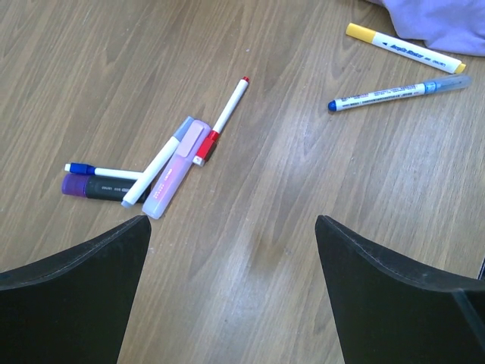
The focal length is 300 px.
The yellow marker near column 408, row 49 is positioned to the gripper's right.
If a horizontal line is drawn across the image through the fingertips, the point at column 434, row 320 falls below it.
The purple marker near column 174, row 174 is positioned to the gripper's left.
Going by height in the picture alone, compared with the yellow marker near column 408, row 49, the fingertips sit lower.
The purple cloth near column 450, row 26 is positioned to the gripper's right.
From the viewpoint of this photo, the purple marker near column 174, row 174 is 32.3 centimeters away.
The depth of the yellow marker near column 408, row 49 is 30.2 centimeters.
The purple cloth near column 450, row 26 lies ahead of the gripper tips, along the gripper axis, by 22.5 centimeters.
